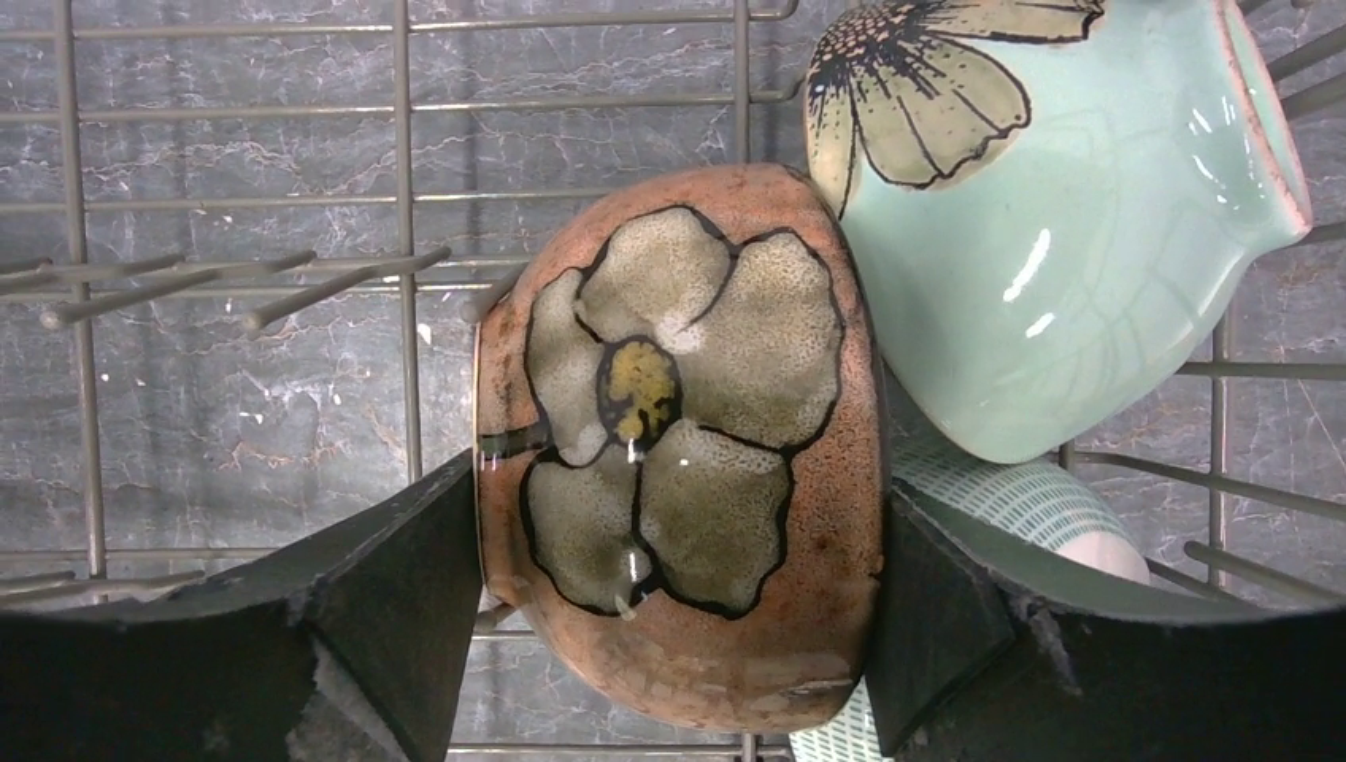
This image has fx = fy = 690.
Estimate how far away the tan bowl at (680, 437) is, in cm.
11.6
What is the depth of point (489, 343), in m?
0.124
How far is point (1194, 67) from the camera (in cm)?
11.6
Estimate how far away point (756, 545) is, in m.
0.106
